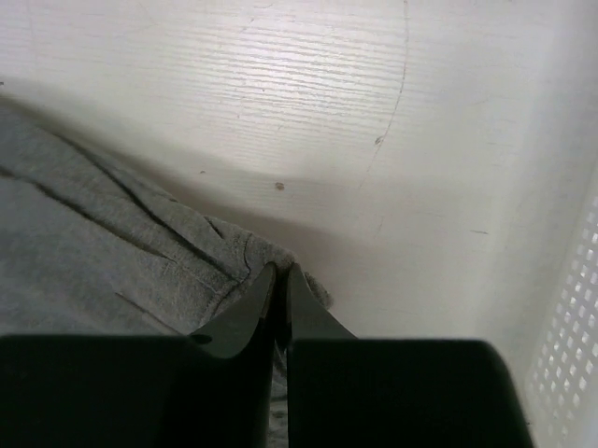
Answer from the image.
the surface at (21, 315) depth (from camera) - 11.4in
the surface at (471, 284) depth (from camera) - 10.5in
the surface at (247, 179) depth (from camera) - 10.2in
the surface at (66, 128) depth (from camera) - 10.1in
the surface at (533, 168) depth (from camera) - 9.6in
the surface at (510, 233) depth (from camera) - 10.0in
